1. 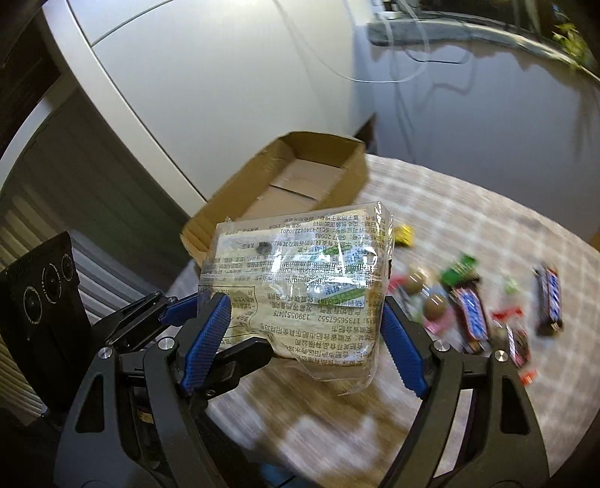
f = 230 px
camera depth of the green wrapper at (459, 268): 20.3 centimeters.
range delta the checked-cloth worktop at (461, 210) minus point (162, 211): -18.2 centimeters.
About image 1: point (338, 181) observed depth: 26.4 centimeters.
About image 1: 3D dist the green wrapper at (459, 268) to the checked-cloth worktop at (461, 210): 9.0 centimeters.
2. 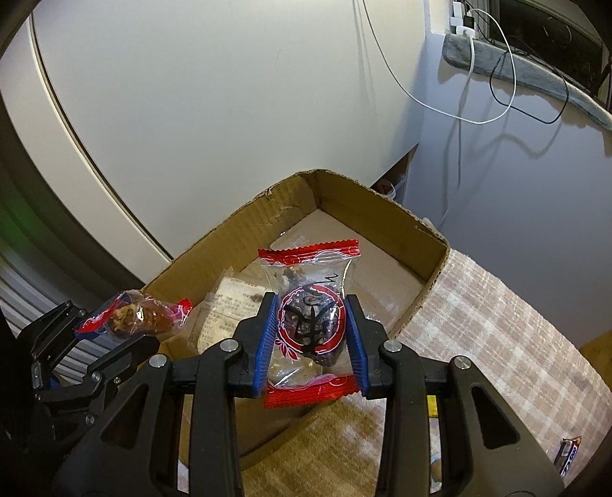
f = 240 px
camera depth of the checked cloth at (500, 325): 16.6 centimeters.
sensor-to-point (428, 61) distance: 36.5 centimeters.
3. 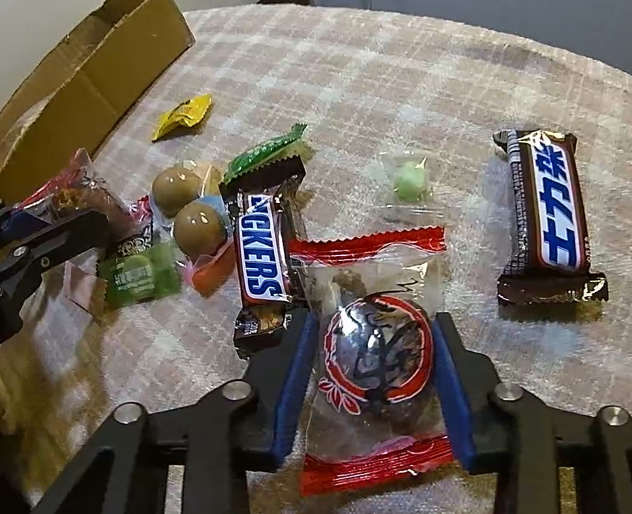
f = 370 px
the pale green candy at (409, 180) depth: 14.5 centimeters.
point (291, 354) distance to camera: 9.6 centimeters.
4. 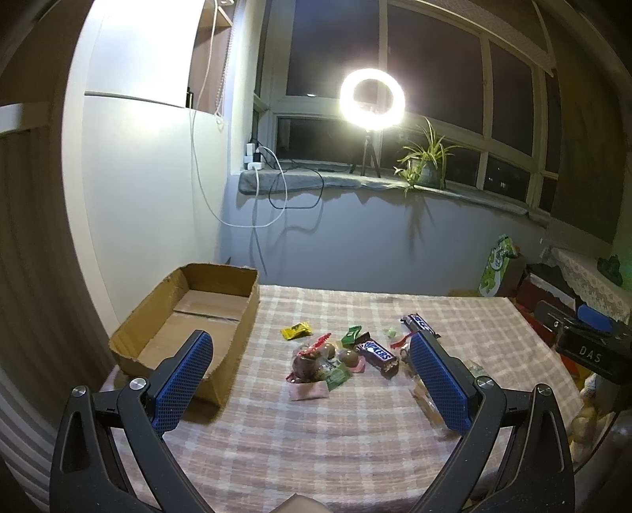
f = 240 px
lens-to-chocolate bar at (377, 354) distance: 32.7 centimeters.
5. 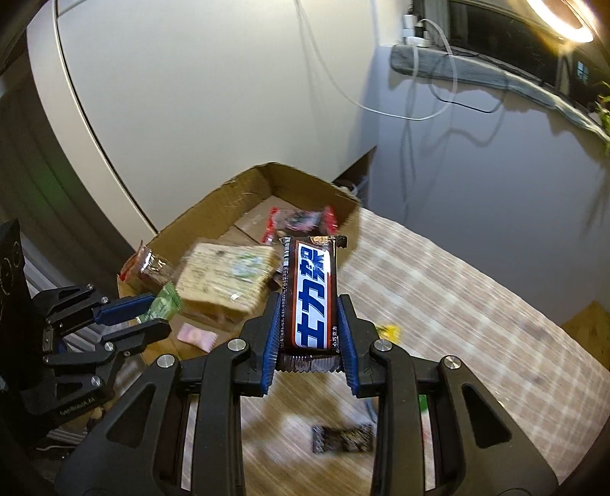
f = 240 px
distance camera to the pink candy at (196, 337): 21.3 centimeters.
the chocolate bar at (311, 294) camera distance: 11.1 centimeters.
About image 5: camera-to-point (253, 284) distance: 21.9 centimeters.
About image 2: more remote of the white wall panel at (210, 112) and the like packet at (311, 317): The white wall panel.
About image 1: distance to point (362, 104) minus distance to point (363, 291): 53.0 centimeters.
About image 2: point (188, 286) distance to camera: 21.4 centimeters.
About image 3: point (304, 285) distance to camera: 13.1 centimeters.
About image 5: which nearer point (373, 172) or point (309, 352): Point (309, 352).
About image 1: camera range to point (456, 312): 18.3 centimeters.
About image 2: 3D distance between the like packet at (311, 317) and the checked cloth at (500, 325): 20.4 centimeters.
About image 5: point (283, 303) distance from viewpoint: 11.0 centimeters.
